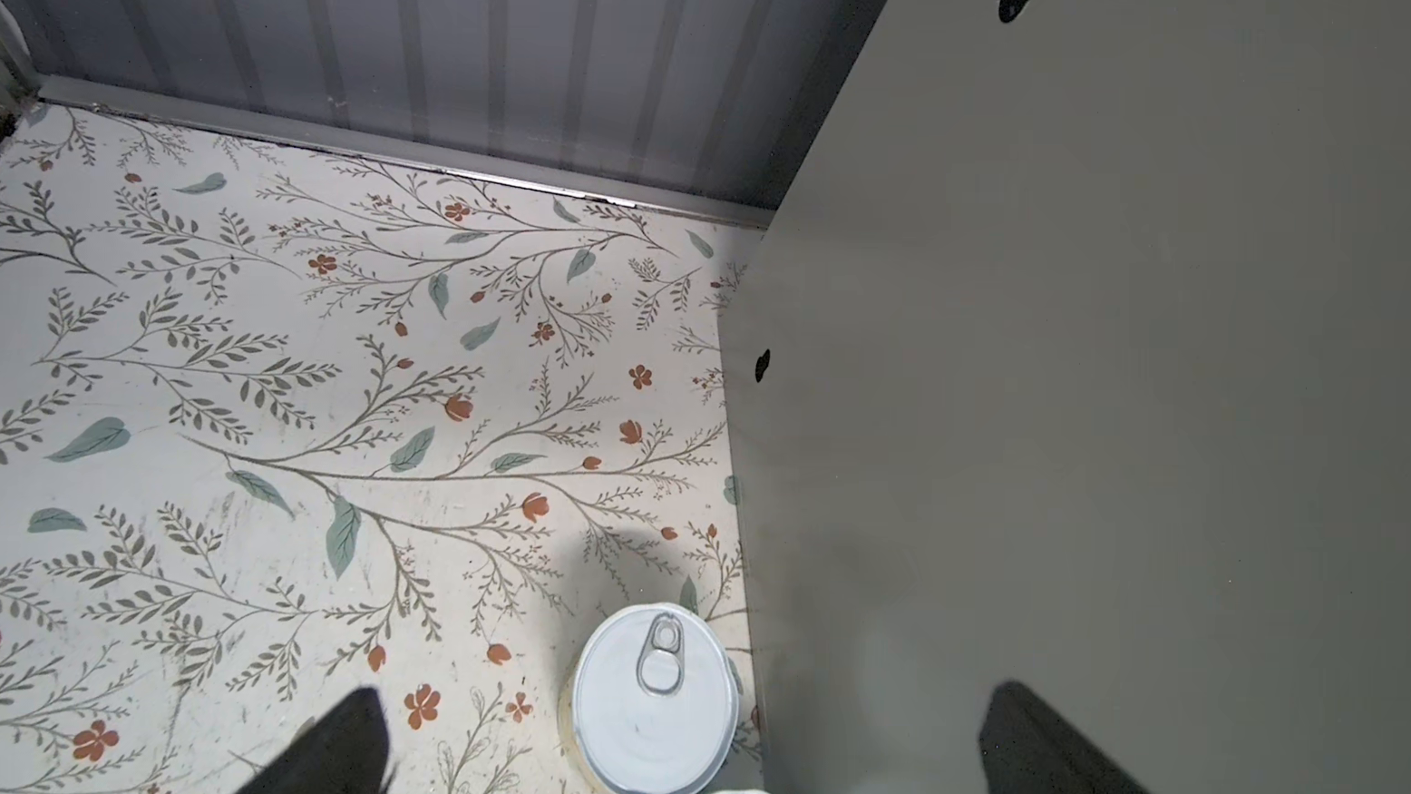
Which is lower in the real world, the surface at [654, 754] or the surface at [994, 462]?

It's the surface at [654, 754].

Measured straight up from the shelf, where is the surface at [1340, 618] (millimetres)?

It's 276 mm up.

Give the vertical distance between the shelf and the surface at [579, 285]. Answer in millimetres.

Its height is 0 mm.

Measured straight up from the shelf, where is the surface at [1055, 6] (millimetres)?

It's 286 mm up.

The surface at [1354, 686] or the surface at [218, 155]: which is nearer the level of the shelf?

It's the surface at [218, 155].

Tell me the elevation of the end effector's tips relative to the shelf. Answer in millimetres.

The tips are 249 mm up.

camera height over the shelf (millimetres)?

The camera is at 352 mm.

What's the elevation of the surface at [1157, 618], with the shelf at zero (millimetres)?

Its height is 242 mm.

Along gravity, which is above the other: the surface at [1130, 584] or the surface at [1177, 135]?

It's the surface at [1177, 135].

